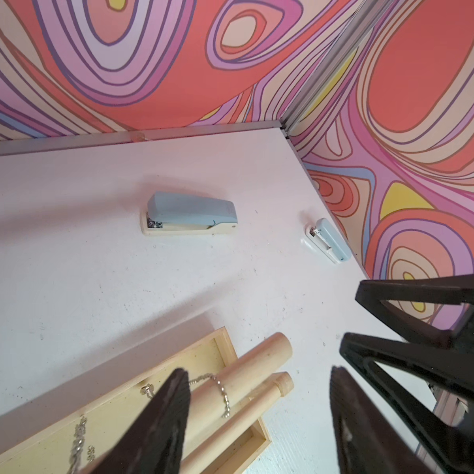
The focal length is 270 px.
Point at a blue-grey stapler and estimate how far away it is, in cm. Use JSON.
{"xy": [179, 214], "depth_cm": 38.2}
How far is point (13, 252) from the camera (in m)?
0.32
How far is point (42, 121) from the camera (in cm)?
38.0
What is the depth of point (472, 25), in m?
0.43
